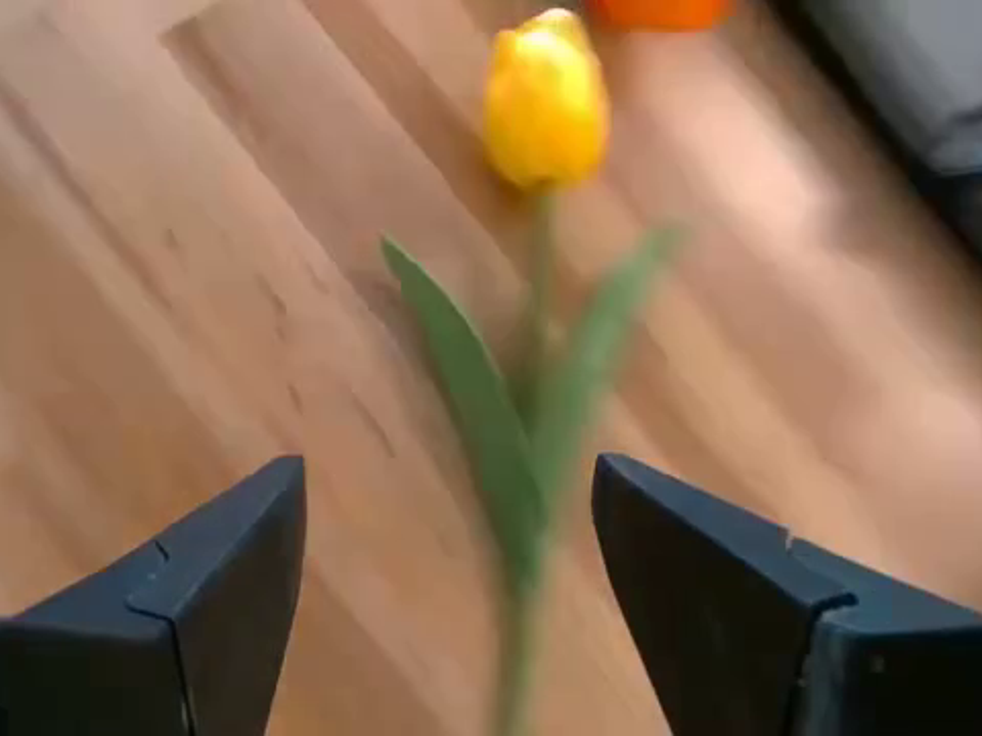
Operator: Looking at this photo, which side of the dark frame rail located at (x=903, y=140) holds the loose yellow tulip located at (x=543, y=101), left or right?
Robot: left
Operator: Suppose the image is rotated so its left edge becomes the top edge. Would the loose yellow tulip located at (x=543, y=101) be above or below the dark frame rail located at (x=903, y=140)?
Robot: above
